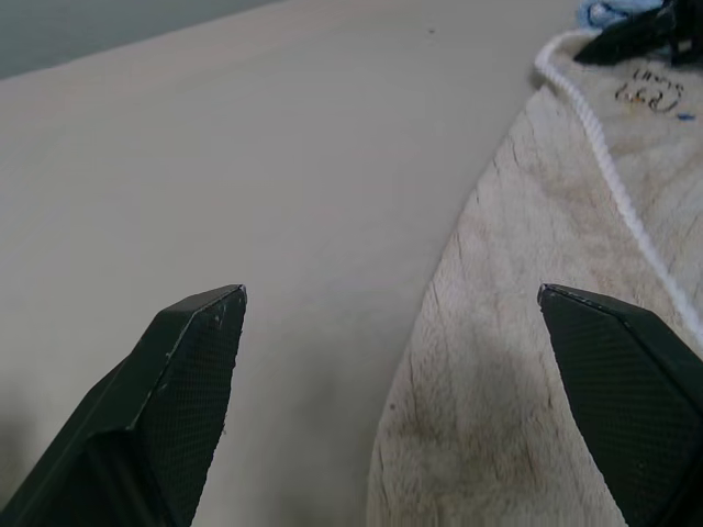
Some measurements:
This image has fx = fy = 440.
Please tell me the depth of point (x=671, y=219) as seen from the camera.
225 millimetres
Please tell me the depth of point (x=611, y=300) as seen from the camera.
85 millimetres
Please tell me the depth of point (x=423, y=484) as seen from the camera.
138 millimetres
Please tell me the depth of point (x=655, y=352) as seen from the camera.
66 millimetres
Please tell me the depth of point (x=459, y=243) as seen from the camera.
214 millimetres
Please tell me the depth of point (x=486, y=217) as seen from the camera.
228 millimetres
